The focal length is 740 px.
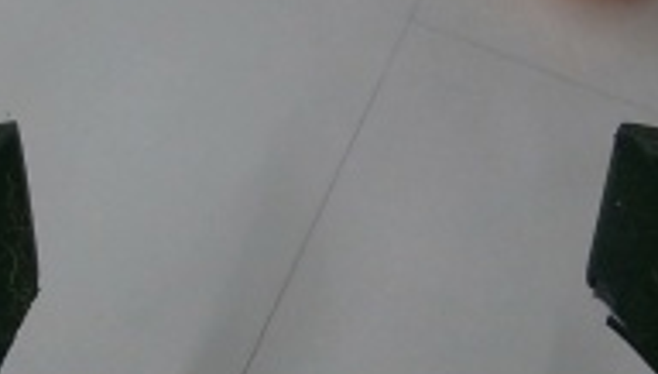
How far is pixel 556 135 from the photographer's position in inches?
8.11

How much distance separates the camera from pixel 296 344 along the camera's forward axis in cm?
16.6

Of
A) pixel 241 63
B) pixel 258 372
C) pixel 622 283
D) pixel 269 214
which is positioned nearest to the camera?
pixel 622 283

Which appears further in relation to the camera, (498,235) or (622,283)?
(498,235)

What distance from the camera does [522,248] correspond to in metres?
0.187

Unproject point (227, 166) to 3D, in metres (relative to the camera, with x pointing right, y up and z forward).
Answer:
(-0.026, 0.005, 0.188)

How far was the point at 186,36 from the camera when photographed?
0.207m

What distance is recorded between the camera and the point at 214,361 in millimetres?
162

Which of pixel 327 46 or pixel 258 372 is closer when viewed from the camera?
pixel 258 372

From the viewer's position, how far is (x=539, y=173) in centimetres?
19.9

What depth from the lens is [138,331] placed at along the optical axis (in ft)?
0.534

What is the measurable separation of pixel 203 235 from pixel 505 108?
9.0cm

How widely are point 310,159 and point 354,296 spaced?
3.9 centimetres

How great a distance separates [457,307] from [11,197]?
120 mm

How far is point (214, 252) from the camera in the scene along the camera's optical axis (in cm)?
17.5

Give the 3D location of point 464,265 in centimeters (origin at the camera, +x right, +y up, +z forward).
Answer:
(3.2, -1.9, 18.3)

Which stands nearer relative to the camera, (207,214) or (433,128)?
(207,214)

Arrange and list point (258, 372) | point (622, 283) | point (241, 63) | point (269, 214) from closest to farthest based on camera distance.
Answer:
point (622, 283)
point (258, 372)
point (269, 214)
point (241, 63)

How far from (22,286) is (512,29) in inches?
6.90

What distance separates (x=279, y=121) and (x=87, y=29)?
6.1 cm

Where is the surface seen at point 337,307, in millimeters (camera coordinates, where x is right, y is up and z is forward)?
(2, -28, 172)

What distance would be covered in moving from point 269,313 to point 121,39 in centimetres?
8.9

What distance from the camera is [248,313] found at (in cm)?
16.8
